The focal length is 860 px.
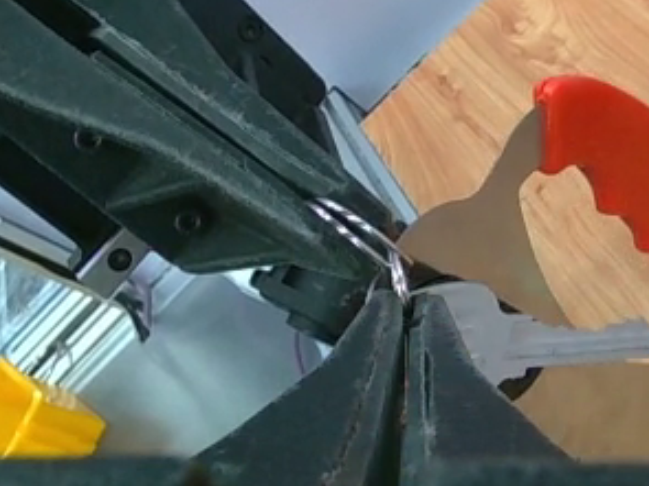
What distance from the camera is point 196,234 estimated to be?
8.11 inches

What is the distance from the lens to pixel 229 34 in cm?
20.8

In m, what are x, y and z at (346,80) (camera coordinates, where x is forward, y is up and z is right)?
(0.851, 0.162, 0.023)

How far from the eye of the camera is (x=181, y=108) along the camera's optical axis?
16.7 centimetres

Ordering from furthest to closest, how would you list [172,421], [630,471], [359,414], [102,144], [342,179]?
[172,421] > [102,144] > [342,179] > [359,414] > [630,471]

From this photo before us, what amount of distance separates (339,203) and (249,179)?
1.9 centimetres

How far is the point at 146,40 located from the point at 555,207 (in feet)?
1.56

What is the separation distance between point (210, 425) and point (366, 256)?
634 mm

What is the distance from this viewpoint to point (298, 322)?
53.8 cm

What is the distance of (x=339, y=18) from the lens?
807 millimetres

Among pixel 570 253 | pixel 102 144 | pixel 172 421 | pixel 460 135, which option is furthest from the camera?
pixel 172 421

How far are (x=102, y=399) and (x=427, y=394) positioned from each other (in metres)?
0.84

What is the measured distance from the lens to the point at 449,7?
2.724 feet

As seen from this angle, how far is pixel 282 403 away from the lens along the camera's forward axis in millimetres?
97

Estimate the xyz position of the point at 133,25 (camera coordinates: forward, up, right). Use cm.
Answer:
(17.1, 4.2, -3.7)

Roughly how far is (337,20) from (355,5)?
0.02m

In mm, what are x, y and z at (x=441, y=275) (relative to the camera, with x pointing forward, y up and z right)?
(173, -7, 24)

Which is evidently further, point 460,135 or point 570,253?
point 460,135

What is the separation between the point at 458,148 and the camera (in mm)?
698

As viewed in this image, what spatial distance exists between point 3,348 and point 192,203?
3.135 ft

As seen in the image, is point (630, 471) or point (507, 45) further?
point (507, 45)

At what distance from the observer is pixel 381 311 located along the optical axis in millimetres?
134

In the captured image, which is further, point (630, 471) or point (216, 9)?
point (216, 9)
